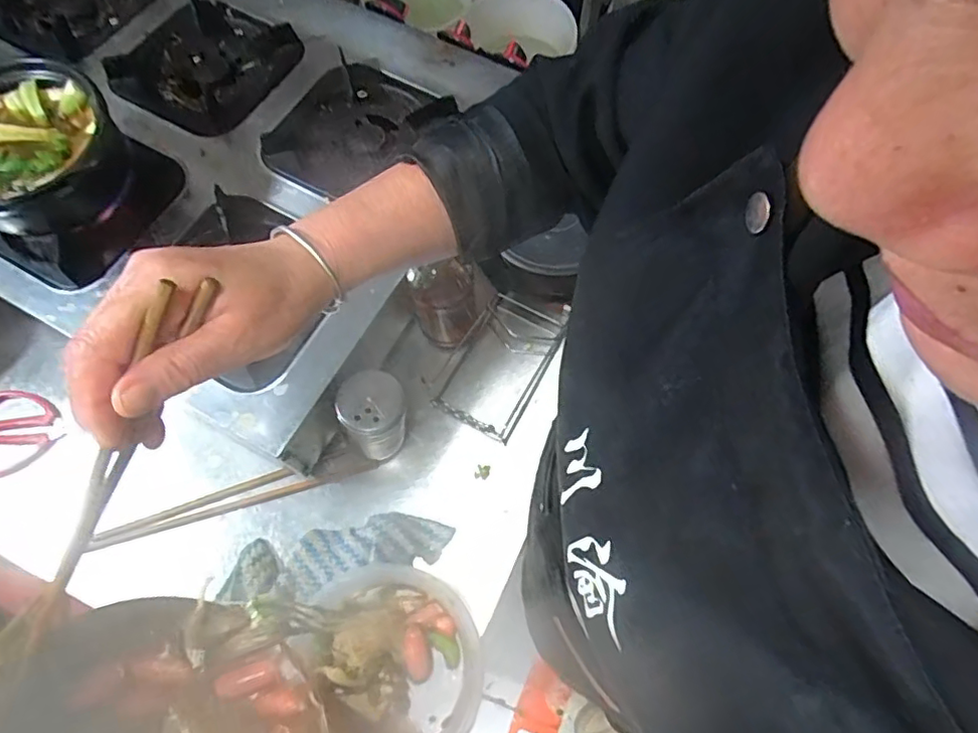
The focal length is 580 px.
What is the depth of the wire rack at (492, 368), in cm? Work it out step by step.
Edges: (535, 300), (465, 425)
True size ≈ 16.6 cm
Size in pixels = √((535 − 465)² + (425 − 300)²) = 143 px
Depth = focal length × true size ÷ size in pixels = 580 × 16.6 ÷ 143 = 67.3 cm
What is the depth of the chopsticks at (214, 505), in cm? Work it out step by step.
Edges: (90, 544), (378, 462)
True size ≈ 32.0 cm
Size in pixels = √((378 − 90)² + (544 − 462)²) = 299 px
Depth = focal length × true size ÷ size in pixels = 580 × 32.0 ÷ 299 = 62.1 cm
